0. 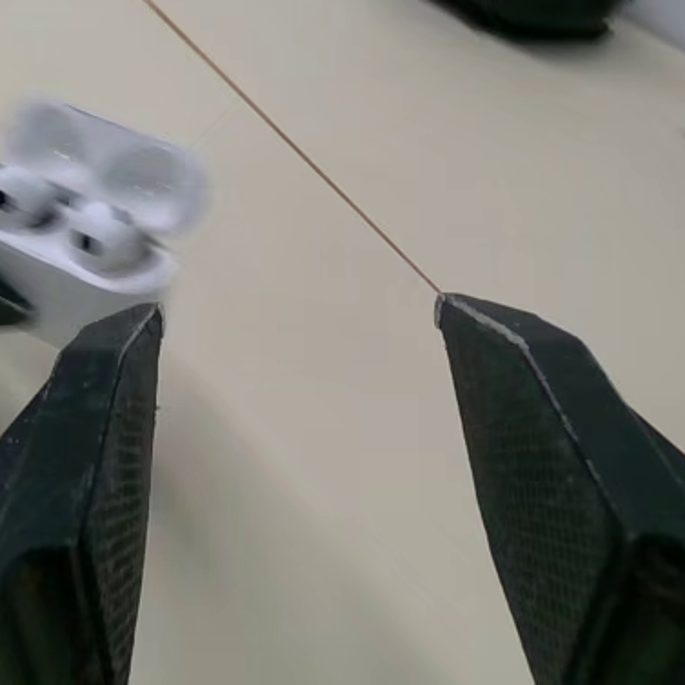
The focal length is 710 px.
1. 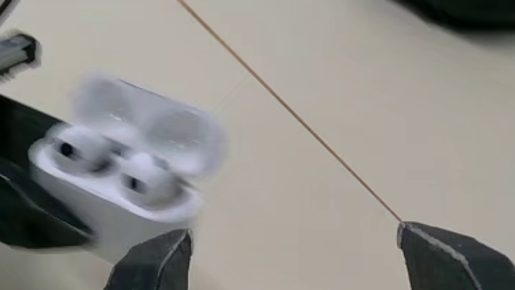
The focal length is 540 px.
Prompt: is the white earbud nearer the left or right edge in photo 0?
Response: Left.

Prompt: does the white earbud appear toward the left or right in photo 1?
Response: Left.

